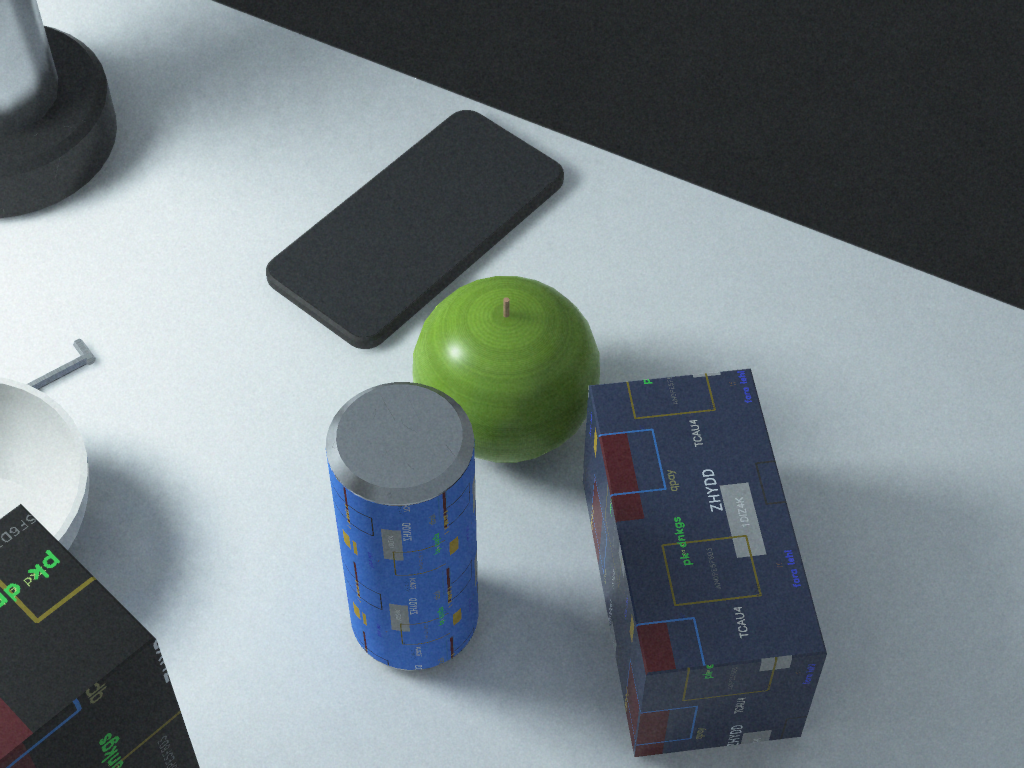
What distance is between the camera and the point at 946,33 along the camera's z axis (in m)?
2.089

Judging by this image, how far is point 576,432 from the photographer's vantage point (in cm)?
78.5

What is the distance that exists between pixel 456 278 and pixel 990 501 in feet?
0.877

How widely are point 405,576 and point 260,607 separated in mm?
108

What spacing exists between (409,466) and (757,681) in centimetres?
15.6

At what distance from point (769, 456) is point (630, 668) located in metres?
0.100

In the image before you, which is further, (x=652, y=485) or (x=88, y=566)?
(x=88, y=566)

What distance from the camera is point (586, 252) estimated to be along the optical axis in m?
0.848

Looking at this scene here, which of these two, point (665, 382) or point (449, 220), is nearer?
point (665, 382)

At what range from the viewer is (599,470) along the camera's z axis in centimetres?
70.6

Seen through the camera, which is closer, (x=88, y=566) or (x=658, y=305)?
(x=88, y=566)

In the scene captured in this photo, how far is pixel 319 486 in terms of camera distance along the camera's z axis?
767 mm

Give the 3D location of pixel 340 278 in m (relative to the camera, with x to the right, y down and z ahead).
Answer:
(-0.081, -0.050, 0.827)

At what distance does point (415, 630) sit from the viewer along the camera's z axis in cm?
68.2

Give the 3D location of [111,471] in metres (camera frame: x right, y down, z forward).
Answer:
(-0.177, 0.039, 0.772)

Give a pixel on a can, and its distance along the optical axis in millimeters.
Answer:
[406, 522], 618 millimeters

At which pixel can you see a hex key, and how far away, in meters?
(66,367), 0.800 meters

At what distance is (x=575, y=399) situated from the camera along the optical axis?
0.734 meters

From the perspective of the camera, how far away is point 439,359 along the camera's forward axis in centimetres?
73.0
